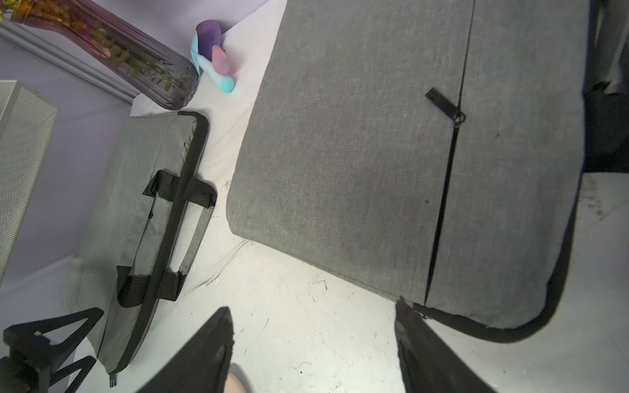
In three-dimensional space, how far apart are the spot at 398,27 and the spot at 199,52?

Approx. 15.6 in

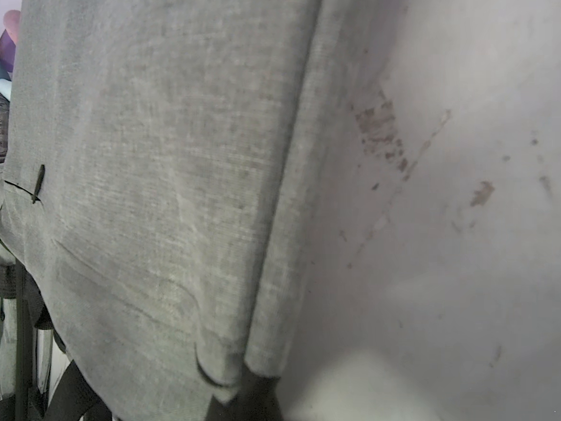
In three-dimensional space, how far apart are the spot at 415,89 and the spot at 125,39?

Approx. 3.8 in

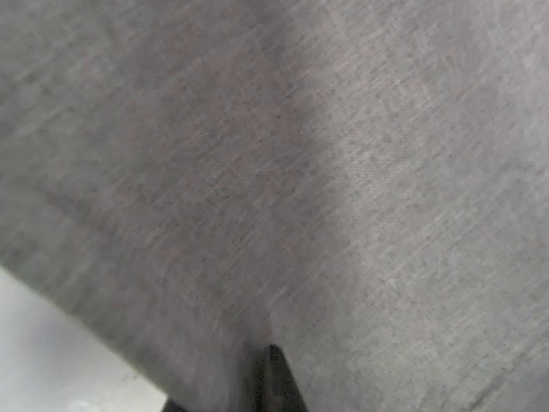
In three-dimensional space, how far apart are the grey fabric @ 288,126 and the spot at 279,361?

Approx. 2.1 in

